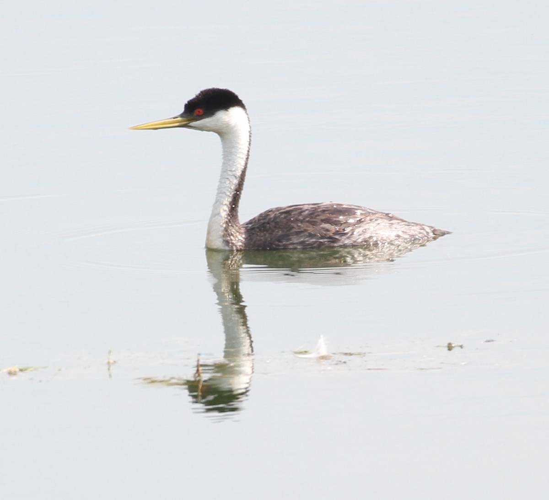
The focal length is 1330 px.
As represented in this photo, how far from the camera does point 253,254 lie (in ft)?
49.4

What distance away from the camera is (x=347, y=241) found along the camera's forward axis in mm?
15117

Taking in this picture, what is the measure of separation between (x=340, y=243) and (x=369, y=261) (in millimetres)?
771

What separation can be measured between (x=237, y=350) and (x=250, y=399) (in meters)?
1.29

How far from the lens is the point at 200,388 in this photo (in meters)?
9.88

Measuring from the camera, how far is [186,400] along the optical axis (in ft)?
31.7

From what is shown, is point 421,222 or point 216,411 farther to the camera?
point 421,222

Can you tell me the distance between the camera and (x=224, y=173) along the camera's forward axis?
1566 centimetres

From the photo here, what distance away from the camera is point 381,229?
15.2 m

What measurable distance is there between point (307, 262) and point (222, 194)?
165 centimetres

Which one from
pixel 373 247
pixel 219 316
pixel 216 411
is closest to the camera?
pixel 216 411

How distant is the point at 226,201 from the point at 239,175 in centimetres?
36

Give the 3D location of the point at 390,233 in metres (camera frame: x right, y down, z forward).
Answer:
(1.32, -0.19, 15.23)

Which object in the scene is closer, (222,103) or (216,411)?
(216,411)

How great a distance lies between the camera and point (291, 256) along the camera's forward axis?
48.6 ft

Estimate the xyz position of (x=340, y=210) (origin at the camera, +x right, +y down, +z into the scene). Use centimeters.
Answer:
(76, -46, 1532)

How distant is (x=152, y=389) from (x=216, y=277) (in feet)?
13.3

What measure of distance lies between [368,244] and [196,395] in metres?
5.78

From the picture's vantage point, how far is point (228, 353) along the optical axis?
10.8m

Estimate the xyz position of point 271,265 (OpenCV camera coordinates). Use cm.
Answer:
(-4, 17, 1443)

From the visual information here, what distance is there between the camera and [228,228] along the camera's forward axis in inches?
601

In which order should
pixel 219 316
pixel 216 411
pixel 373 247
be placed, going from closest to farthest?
pixel 216 411, pixel 219 316, pixel 373 247
